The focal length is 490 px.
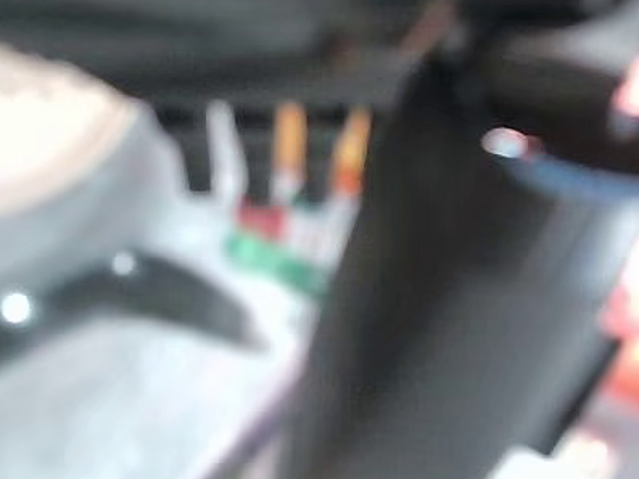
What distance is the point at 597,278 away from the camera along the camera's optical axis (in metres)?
0.05

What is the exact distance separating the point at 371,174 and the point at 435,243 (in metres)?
0.01

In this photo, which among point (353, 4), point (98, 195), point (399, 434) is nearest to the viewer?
point (353, 4)

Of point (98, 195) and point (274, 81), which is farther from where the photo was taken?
point (98, 195)

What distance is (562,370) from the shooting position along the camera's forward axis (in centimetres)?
6.5

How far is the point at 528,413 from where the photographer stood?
2.71 inches

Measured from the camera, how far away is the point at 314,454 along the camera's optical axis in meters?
0.09

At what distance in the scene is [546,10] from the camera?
50 mm

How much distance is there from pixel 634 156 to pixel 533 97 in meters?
0.01

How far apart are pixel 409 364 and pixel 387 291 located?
0.41 inches

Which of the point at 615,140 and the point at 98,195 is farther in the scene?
the point at 98,195

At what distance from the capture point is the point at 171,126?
12.1 centimetres

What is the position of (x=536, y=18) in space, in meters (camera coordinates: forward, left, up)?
(0.052, -0.022, 0.023)

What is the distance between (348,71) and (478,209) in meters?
0.03

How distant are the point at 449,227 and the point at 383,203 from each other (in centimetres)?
1.0

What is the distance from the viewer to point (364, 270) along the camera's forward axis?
0.220 ft

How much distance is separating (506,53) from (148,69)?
4.5 cm

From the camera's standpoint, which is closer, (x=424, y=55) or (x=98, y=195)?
(x=424, y=55)

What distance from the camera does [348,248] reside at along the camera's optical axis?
2.81 inches

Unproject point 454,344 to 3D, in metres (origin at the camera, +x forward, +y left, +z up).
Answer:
(0.061, -0.017, -0.013)

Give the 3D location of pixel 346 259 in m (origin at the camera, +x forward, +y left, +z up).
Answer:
(0.071, -0.004, -0.003)

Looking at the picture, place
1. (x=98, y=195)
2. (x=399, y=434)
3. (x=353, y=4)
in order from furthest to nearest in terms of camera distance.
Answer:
(x=98, y=195), (x=399, y=434), (x=353, y=4)

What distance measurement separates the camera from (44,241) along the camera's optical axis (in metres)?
0.27
